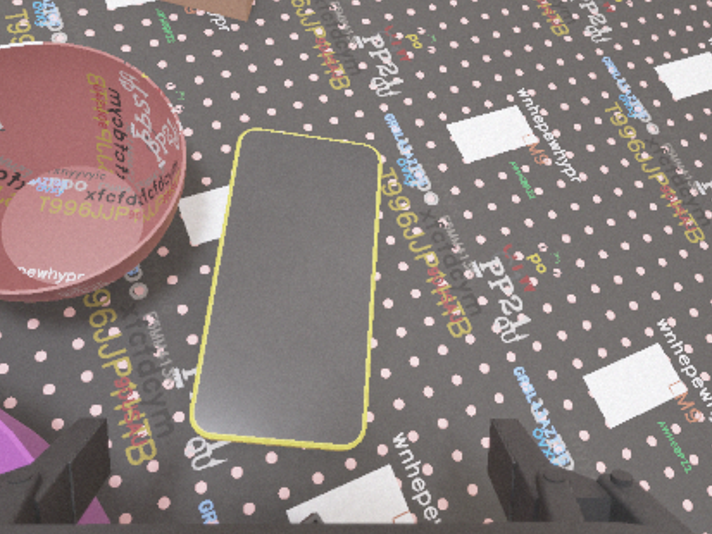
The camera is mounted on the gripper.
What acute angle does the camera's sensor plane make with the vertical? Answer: 66°
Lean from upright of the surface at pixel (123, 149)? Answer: 30°
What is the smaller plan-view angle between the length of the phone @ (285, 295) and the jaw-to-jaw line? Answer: 86°
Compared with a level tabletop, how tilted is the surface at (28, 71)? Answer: 76°
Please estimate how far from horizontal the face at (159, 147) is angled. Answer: 67°
